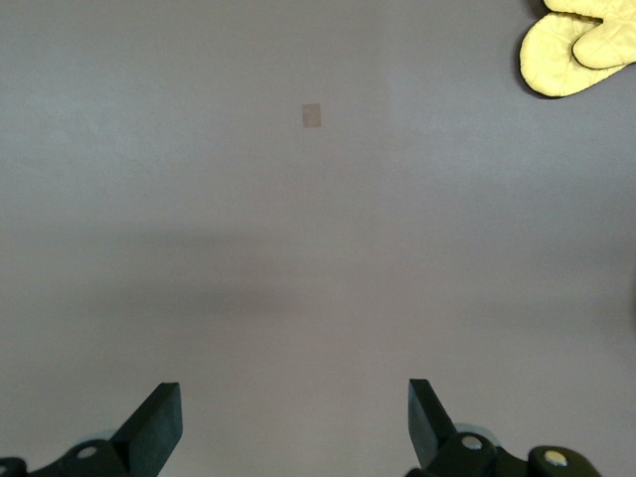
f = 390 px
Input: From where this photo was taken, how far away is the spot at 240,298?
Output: 21.7 in
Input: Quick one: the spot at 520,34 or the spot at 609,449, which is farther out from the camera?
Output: the spot at 609,449
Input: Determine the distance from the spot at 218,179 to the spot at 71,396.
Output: 16.1 in
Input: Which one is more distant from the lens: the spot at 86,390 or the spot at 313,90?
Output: the spot at 86,390
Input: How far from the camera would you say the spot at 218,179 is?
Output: 20.6 in
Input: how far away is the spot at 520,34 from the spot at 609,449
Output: 23.6 in
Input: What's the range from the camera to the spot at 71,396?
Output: 23.1 in
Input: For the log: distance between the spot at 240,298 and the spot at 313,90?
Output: 11.8 in
